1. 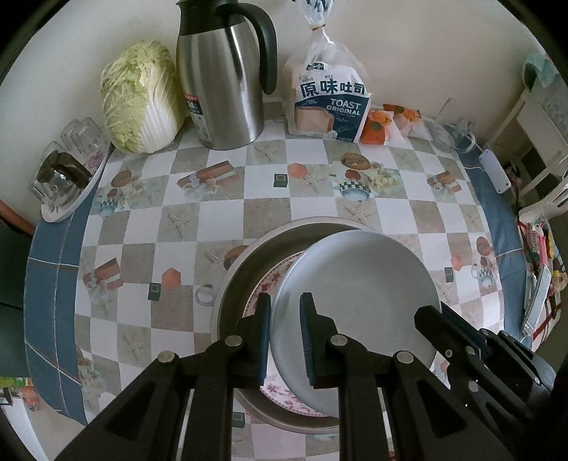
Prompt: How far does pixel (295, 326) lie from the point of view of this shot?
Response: Approximately 12.6 cm

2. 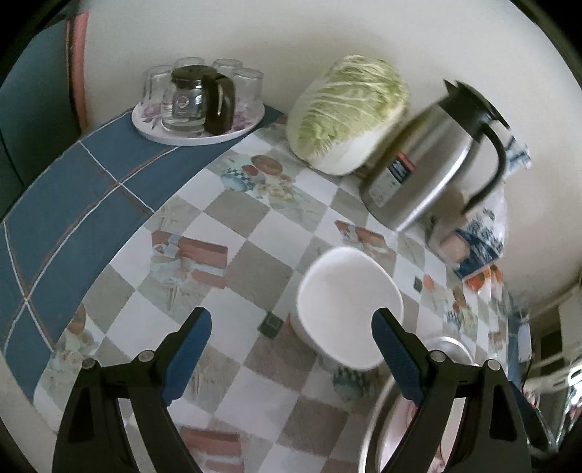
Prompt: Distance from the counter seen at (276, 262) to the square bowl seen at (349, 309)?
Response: Approximately 10.2 cm

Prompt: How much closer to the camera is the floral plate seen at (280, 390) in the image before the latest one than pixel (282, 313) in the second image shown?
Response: 4.6 cm

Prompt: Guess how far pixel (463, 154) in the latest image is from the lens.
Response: Approximately 22.5 cm

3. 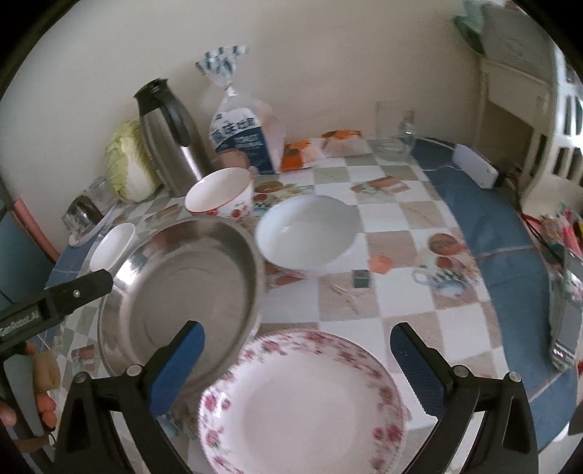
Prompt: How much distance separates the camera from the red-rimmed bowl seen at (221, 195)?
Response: Approximately 36.8 cm

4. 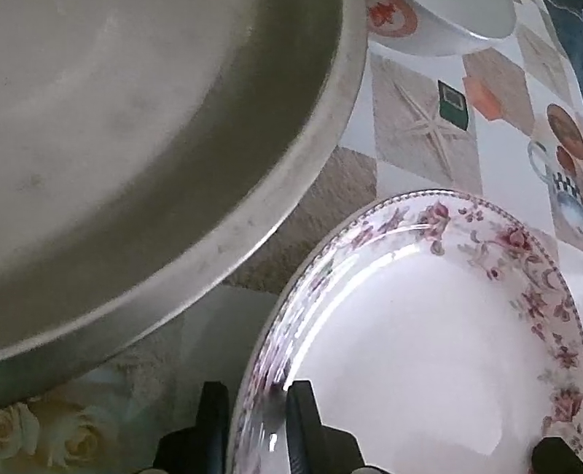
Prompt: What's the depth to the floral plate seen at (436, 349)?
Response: Approximately 15.9 cm

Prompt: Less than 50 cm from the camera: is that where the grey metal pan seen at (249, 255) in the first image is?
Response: Yes

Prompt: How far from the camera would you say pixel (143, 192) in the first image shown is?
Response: Approximately 31.1 cm

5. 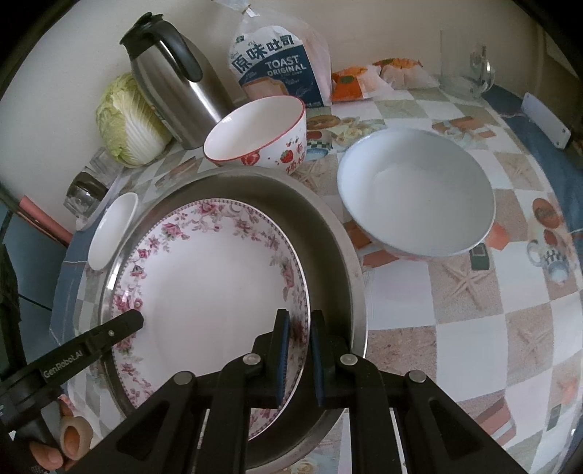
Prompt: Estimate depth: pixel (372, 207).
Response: Approximately 15.4 cm

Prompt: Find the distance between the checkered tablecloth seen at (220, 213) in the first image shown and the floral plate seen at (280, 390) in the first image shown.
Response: Approximately 24.0 cm

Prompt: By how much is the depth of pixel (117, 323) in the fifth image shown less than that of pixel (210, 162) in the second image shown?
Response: 17.0 cm

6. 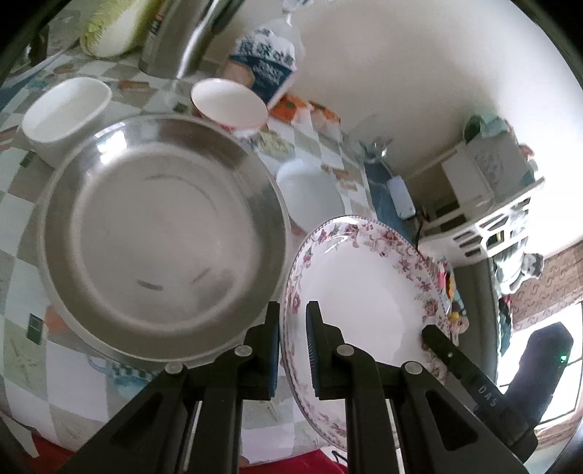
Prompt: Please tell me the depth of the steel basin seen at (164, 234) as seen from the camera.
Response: Approximately 17.8 cm

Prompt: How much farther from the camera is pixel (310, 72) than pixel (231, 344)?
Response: Approximately 25.1 cm

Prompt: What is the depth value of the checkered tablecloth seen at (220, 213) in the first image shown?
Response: Approximately 30.0 cm

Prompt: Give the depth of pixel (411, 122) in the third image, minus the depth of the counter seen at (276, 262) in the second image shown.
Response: 7.4 cm

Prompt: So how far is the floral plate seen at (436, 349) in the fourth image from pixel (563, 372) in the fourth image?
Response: Approximately 8.1 cm

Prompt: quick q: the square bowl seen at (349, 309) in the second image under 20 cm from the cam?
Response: No

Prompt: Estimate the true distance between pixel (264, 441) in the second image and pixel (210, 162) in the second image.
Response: Approximately 36.1 cm

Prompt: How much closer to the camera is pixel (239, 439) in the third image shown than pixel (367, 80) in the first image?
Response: 8.3 cm

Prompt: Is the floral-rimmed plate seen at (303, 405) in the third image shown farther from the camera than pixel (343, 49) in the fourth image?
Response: Yes

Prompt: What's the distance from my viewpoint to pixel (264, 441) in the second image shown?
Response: Approximately 15.7 cm

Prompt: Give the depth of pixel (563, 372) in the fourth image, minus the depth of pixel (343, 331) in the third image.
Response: -4.1 cm

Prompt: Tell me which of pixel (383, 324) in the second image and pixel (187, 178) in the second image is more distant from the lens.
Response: Pixel (187, 178) in the second image

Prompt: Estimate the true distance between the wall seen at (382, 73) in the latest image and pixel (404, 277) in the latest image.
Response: Approximately 50.7 cm

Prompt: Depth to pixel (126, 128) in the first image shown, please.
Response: Approximately 23.9 cm

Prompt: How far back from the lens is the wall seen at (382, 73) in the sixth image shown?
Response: Approximately 38.0 cm

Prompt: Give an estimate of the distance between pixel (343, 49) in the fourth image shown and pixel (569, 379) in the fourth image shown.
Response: Approximately 17.9 cm

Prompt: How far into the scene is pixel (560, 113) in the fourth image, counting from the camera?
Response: Approximately 28.0 cm

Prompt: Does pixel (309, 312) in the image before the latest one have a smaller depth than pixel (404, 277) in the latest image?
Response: Yes

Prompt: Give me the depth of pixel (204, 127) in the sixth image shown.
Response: Approximately 19.9 cm

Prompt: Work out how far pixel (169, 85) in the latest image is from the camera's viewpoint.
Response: Approximately 25.9 cm

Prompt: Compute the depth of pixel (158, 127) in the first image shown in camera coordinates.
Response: Approximately 27.6 cm

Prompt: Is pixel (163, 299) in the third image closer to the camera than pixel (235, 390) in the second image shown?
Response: No

